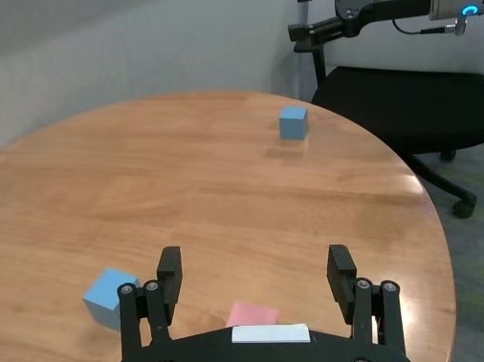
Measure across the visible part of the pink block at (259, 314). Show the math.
Real size ≈ 3.1 cm
Edges: (230, 314), (277, 314)
Apparent size = 277 - 230 = 47 px
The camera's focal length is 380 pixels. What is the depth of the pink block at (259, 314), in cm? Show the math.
Depth = focal length · real size / apparent size = 380 · 3.1 / 47 = 25.1 cm
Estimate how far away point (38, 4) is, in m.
0.561
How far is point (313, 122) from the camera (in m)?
0.491
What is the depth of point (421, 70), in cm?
130.2
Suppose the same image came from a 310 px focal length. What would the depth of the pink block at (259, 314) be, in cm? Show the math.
Depth = focal length · real size / apparent size = 310 · 3.1 / 47 = 20.4 cm
